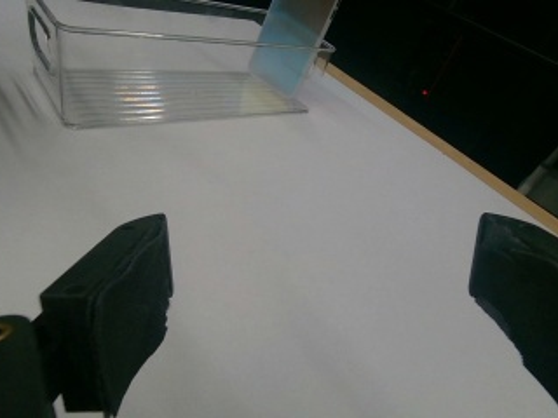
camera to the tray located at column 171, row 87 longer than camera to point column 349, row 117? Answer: nope
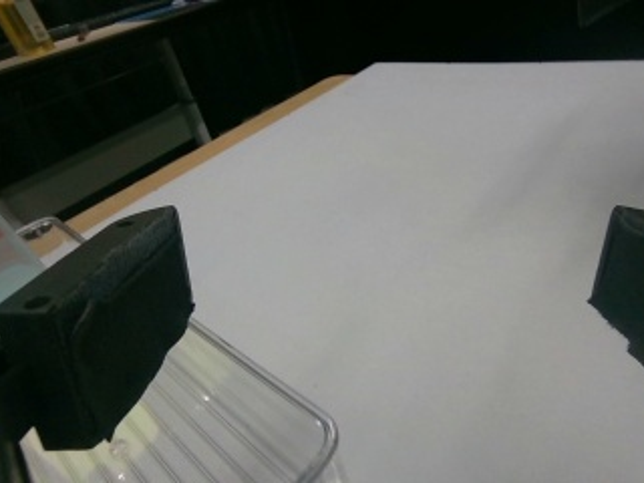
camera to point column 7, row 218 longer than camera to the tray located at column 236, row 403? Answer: yep
